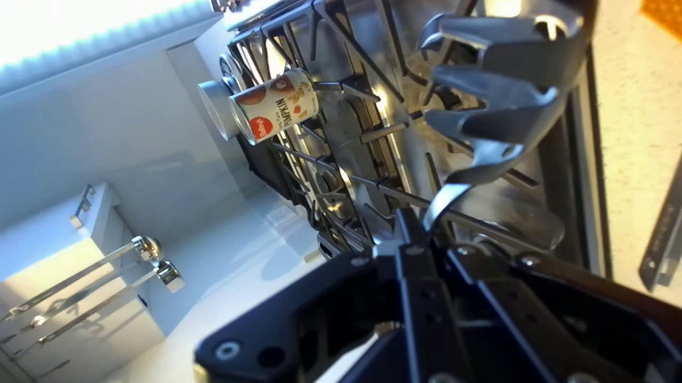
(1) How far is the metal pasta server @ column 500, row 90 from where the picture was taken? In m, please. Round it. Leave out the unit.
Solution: 0.14
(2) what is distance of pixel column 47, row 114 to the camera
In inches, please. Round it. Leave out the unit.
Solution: 52
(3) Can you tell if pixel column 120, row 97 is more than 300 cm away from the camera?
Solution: no
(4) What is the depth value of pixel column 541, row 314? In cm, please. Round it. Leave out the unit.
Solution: 9
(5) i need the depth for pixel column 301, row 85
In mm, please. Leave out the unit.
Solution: 556
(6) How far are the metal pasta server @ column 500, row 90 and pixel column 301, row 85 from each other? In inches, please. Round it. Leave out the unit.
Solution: 18
